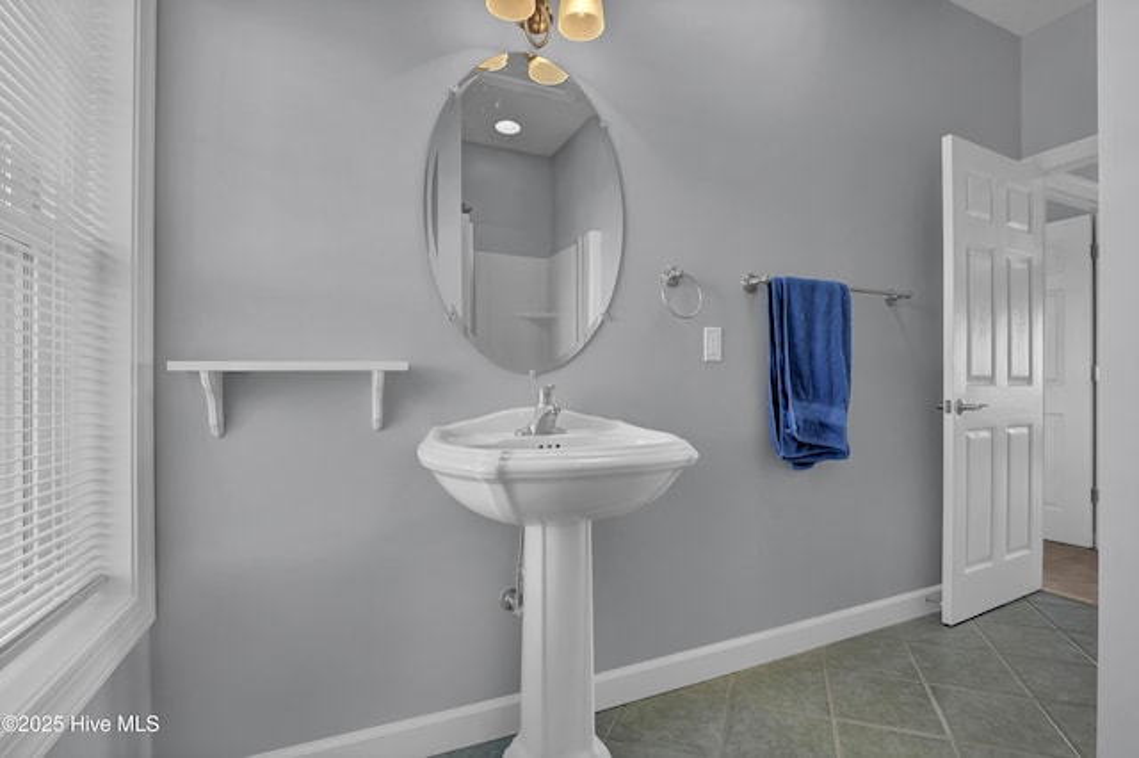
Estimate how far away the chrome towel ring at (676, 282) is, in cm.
179.7
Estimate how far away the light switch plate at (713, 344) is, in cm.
186.7
